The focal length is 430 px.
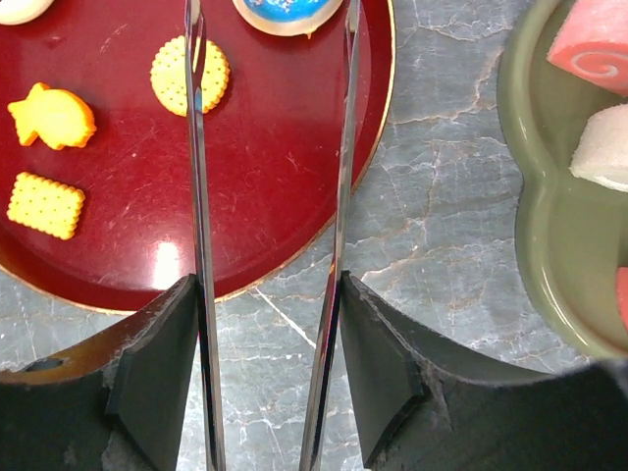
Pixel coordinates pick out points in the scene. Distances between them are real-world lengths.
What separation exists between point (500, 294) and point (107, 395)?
0.815 ft

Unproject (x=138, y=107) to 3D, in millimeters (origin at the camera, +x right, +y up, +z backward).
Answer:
(-112, 82, -261)

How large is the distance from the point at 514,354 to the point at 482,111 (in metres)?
0.148

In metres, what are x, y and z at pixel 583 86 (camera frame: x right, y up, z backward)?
(0.154, 0.085, -0.258)

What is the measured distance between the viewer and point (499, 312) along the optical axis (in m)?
0.266

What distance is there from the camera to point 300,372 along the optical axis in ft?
0.878

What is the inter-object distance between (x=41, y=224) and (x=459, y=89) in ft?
0.896

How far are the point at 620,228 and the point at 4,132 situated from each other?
38.7cm

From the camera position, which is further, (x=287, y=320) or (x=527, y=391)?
(x=287, y=320)

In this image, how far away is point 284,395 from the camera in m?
0.268

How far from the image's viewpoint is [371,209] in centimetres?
26.5

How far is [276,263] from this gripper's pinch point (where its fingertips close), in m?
0.097

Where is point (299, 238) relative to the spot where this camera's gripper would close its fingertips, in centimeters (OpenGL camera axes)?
(0.7, 1.5, -10.2)

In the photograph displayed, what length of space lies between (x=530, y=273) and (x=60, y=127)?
0.293m

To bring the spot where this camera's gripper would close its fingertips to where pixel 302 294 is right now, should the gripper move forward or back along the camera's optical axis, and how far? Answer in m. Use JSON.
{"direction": "forward", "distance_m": 0.118}

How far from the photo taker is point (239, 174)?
0.262 meters

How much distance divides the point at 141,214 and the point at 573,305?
0.859ft

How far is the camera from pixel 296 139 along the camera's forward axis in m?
0.261

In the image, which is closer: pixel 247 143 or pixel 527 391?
pixel 527 391

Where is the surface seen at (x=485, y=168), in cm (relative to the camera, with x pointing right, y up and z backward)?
(10.2, 4.0, -26.5)

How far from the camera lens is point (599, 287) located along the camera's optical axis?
0.259 m

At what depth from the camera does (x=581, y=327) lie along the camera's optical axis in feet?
0.823

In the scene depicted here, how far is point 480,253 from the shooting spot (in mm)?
266

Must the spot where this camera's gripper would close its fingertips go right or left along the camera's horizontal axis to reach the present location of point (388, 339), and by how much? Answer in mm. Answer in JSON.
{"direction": "right", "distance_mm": 31}

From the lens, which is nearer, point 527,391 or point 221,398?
point 527,391
